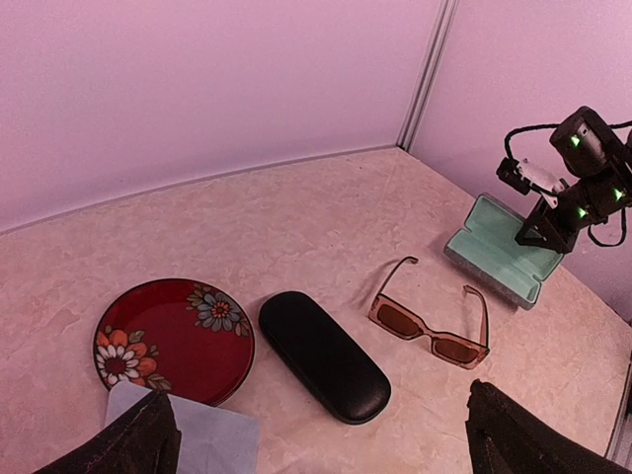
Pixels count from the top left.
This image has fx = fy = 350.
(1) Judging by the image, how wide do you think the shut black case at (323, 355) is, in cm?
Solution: roughly 6.5 cm
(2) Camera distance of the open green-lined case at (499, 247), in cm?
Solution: It's 49.2 cm away.
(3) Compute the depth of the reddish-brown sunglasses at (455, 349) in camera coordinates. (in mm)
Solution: The reddish-brown sunglasses at (455, 349) sits about 359 mm away.
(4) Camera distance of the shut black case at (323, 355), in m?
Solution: Depth: 0.314 m.
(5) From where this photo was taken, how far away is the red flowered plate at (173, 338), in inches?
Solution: Its depth is about 12.5 in.
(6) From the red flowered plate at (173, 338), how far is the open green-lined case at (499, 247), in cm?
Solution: roughly 46.7 cm
